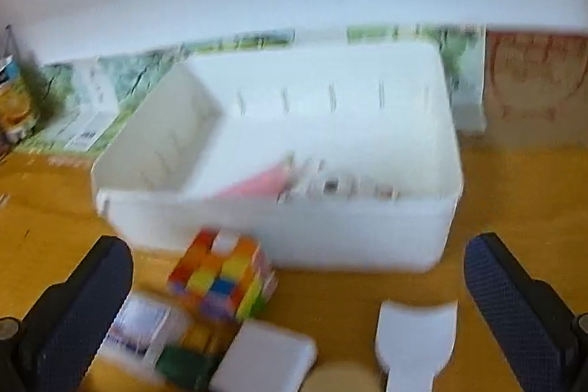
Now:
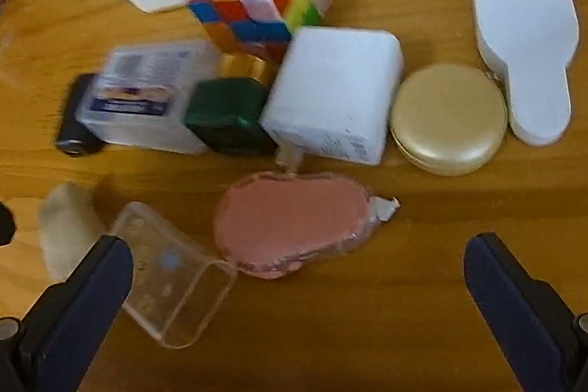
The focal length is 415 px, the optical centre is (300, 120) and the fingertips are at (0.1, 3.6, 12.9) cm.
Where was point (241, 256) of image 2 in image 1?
out of view
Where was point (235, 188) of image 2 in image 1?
out of view
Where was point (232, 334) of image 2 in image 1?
out of view
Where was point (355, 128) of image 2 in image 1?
out of view
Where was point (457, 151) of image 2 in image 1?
out of view
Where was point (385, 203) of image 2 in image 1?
out of view
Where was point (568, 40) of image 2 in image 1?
[440, 357]
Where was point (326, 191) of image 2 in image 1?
out of view
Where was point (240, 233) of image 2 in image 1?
out of view
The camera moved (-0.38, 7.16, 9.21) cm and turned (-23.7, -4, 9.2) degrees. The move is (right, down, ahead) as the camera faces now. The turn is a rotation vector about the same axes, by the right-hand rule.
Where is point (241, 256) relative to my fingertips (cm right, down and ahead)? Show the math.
Match in image 1: out of view, so can't triangulate
Depth by eye ≈ 17.5 cm
Right of the camera ≈ -2.6 cm
Down from the camera ≈ 6.0 cm
From the fingertips = (right, down, depth) − fingertips = (-2.6, 6.0, 17.5) − (0.1, 3.6, 12.9) = (-2.7, 2.4, 4.6) cm
Between the fingers? no
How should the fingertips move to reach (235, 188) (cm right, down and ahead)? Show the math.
Match in image 1: out of view, so can't triangulate
Depth by eye ≈ 19.2 cm
Right of the camera = (x − centre x) × depth ÷ focal length = (235 − 300) × 19.2 ÷ 415 = -3.0 cm
Down from the camera = (y − centre y) × depth ÷ focal length = (188 − 120) × 19.2 ÷ 415 = 3.1 cm
From the fingertips = (right, down, depth) − fingertips = (-3.0, 3.1, 19.2) − (0.1, 3.6, 12.9) = (-3.1, -0.5, 6.3) cm
Between the fingers? no
